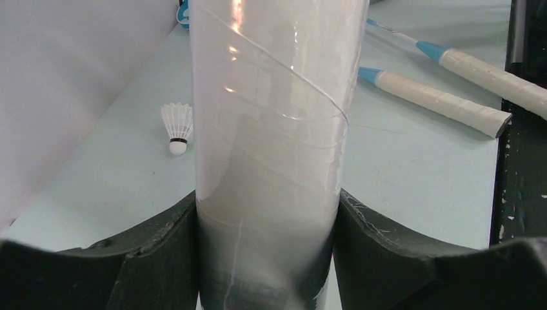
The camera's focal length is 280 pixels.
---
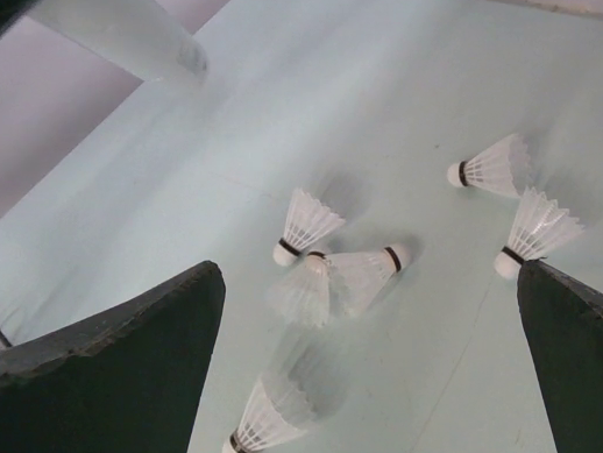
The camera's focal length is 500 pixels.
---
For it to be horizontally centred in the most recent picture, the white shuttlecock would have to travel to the left.
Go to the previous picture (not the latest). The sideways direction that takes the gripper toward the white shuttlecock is left.
